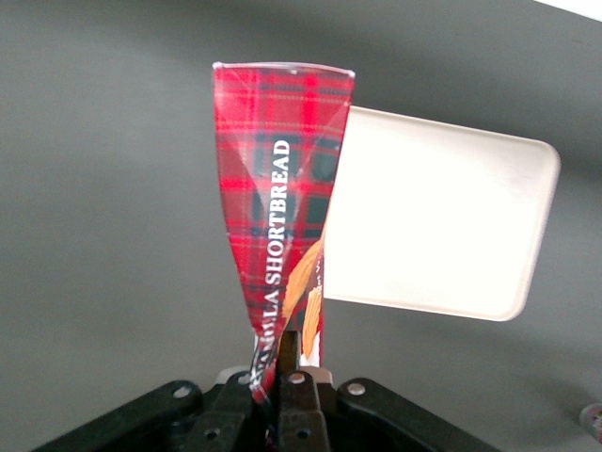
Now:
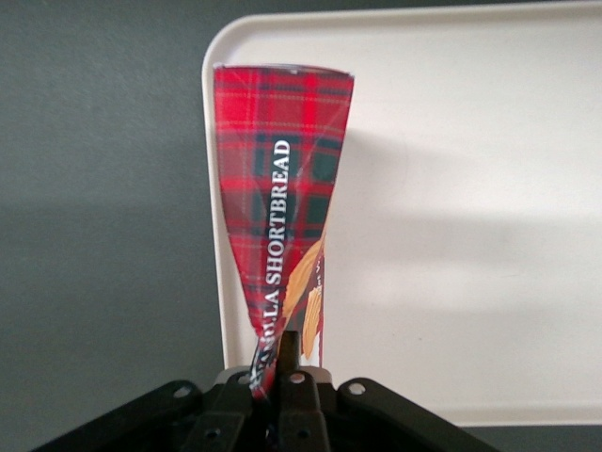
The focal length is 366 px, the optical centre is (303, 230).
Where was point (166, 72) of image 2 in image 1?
hidden
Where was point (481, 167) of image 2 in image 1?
[400, 183]
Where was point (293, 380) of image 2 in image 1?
on the gripper
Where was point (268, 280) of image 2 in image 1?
moved
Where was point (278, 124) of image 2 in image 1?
moved
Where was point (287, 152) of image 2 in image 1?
moved
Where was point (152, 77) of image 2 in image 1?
hidden
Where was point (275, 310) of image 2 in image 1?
moved
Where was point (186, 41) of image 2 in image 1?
hidden
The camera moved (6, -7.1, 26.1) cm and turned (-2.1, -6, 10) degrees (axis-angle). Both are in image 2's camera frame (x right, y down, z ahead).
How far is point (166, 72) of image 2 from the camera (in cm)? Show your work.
Match in image 1: hidden, so can't triangulate
Depth ≈ 22.1 cm
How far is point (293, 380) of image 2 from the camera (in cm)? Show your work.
Match in image 1: it moves with the camera, so can't triangulate
Depth ≈ 11.5 cm
